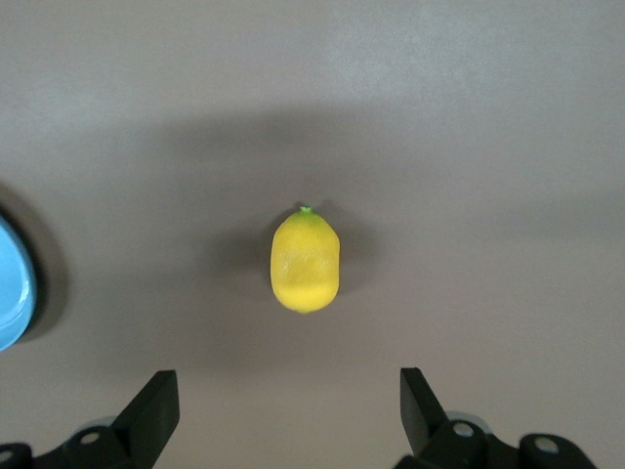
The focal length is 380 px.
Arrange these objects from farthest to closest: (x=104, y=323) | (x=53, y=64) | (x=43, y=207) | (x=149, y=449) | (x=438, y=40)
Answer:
1. (x=104, y=323)
2. (x=43, y=207)
3. (x=53, y=64)
4. (x=438, y=40)
5. (x=149, y=449)

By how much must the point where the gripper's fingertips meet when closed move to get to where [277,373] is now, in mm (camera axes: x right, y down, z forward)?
(-29, 89, 244)

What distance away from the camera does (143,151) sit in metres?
0.333

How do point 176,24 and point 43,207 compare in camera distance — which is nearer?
point 176,24

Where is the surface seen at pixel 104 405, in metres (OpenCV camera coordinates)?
(-0.250, 0.201, 0.444)

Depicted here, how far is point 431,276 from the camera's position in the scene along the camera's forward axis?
0.355 metres

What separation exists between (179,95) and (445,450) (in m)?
0.315

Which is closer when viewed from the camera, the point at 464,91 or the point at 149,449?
the point at 149,449

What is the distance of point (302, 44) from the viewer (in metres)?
0.294

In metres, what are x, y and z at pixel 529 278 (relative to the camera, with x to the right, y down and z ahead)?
(0.200, 0.040, 0.348)

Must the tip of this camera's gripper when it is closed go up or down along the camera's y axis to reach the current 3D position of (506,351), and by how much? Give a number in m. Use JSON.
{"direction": "down", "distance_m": 0.056}

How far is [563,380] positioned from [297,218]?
0.323 m

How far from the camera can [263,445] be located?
1.464 ft

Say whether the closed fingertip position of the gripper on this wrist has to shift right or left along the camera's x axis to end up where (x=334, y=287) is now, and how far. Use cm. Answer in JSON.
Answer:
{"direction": "right", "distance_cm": 2.7}

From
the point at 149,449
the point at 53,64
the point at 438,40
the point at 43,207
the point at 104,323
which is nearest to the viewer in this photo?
the point at 149,449

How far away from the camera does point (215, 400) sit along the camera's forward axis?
1.402 ft

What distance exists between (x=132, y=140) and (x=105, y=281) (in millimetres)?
151

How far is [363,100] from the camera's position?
1.000 feet

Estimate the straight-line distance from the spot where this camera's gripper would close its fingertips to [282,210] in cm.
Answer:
19.8

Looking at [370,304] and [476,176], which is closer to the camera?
[476,176]

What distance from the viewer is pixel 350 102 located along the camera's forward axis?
0.306 meters

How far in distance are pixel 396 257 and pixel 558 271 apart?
0.485ft

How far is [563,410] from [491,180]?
27.1 cm

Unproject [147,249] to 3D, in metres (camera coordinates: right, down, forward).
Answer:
(-0.162, 0.013, 0.367)

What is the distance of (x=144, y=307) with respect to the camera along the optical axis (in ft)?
1.281

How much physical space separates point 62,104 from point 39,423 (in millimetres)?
391

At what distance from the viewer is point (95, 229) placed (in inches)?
14.28
